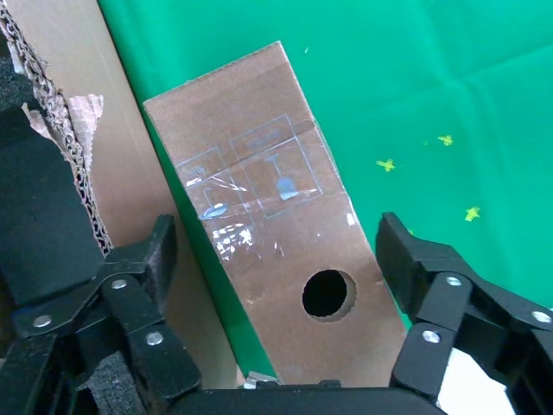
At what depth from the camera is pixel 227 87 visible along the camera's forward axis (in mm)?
131

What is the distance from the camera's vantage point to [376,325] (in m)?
0.15

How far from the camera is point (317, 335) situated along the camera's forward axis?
143 mm

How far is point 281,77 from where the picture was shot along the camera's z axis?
13.1 centimetres

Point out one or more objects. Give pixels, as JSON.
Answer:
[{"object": "box", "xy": [273, 225]}, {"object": "carton wall", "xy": [80, 78]}]

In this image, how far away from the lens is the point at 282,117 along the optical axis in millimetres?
133
